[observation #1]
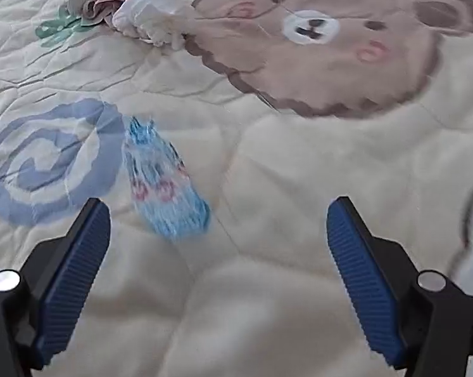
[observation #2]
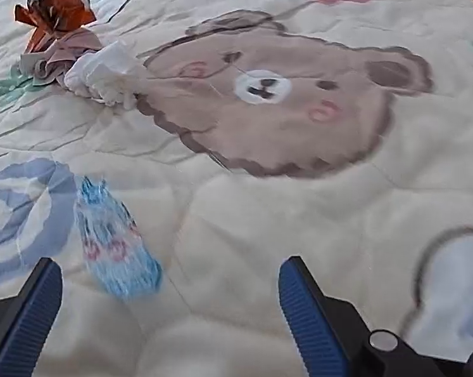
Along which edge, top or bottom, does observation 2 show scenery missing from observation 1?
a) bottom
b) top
b
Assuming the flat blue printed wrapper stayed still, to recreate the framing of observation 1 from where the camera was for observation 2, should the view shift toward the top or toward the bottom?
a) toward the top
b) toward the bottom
b
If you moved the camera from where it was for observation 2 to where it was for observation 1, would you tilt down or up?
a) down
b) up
a
